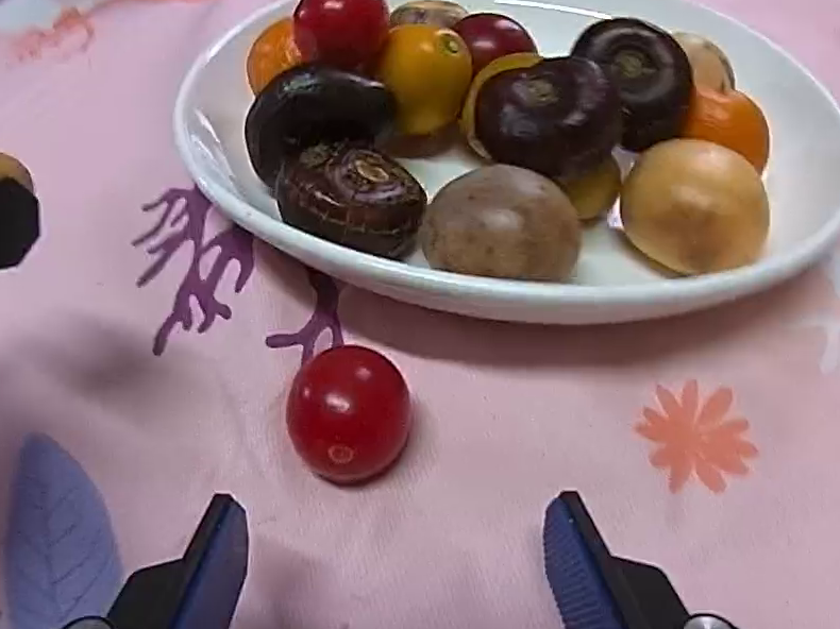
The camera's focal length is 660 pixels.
Estimate the width of the red tomato at (351, 408): is it above 10 millimeters?

yes

To reach the red tomato at (351, 408), which is stationary, would the red fruit at (487, 34) move closer to the camera or farther from the camera?

closer

In which direction, left or right, would the tan fruit at (693, 206) need to slide to be horizontally centred in this wrist-camera image?

left

Look at the red tomato at (351, 408): is the tan fruit at (693, 206) to its left or its right in the photo?

right

In the camera view, which way is the red tomato at (351, 408) from the white plate at (811, 173): left or right?

left

Toward the red fruit at (487, 34): must the red tomato at (351, 408) shift left or right in the frame?

right

Should the red tomato at (351, 408) go down or up in the frame in order to reach the red fruit at (487, 34)?

up

